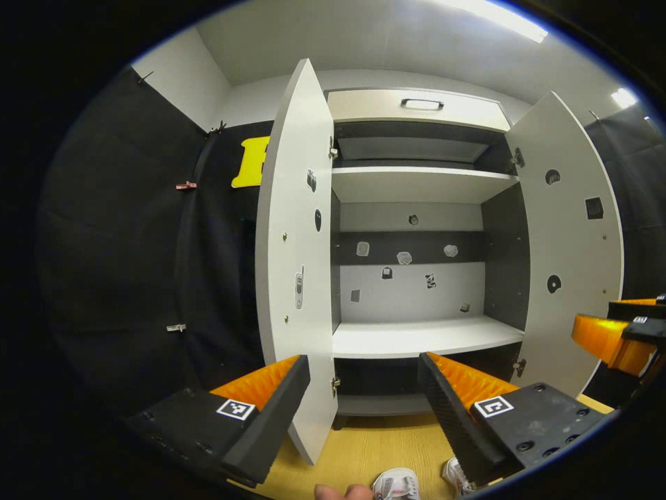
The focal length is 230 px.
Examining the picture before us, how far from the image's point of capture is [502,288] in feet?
1.591

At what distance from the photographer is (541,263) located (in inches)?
11.99

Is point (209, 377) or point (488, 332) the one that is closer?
point (488, 332)

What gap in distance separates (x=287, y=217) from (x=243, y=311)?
760 mm

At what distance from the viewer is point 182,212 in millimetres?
855

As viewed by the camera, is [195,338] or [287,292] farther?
[195,338]

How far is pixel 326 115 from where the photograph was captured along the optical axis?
388mm

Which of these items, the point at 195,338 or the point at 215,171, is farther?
the point at 215,171

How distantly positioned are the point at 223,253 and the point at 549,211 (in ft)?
3.556

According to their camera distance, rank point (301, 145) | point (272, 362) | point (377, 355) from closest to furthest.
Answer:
point (272, 362)
point (301, 145)
point (377, 355)

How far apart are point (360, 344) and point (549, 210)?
526 millimetres

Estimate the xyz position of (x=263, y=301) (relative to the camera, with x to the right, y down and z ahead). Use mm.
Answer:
(-65, 53, 194)

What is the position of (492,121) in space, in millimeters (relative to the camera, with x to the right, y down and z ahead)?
(409, -401, 381)

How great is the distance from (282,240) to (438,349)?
387 millimetres

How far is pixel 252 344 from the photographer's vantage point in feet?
2.700

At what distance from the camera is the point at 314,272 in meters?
0.336

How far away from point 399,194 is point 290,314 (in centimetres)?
52.1

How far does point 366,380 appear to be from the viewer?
53.8 cm

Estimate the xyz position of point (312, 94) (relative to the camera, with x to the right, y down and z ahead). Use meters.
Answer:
(-0.046, -0.294, 0.285)

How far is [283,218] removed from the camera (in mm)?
231

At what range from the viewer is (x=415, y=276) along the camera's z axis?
2.185ft

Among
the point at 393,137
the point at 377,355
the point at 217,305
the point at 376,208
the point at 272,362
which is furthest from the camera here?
the point at 217,305

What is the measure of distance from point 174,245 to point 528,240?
48.77 inches
